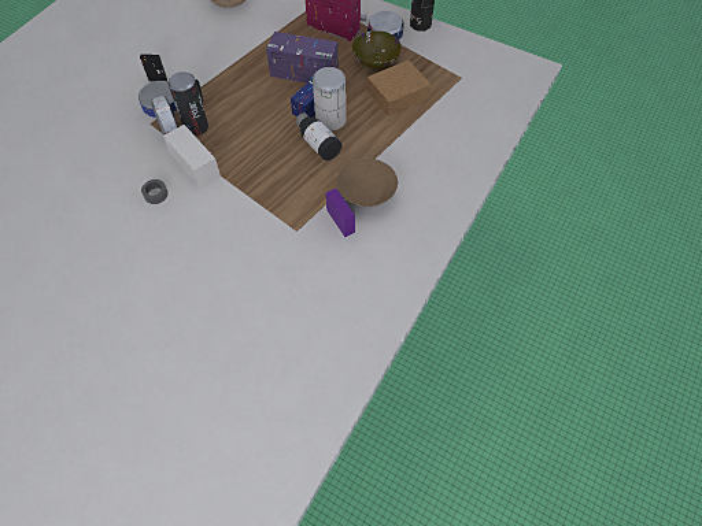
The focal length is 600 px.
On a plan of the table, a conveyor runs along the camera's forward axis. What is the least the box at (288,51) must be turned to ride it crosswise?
~14 degrees
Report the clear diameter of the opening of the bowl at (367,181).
~11.8 centimeters
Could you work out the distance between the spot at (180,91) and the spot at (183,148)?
~11.0 centimeters
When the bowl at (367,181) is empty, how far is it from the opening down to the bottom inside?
~3.1 centimeters
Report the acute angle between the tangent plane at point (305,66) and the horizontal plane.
~90 degrees
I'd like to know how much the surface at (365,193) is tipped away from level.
~0 degrees
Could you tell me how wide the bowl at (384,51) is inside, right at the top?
~11.0 centimeters
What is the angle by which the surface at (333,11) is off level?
~90 degrees
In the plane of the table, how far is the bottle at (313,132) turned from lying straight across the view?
~53 degrees
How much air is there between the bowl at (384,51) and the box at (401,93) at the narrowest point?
~1.4 centimeters
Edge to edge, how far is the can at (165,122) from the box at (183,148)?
~1.0 centimeters
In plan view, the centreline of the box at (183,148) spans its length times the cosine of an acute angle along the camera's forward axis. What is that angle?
~39 degrees
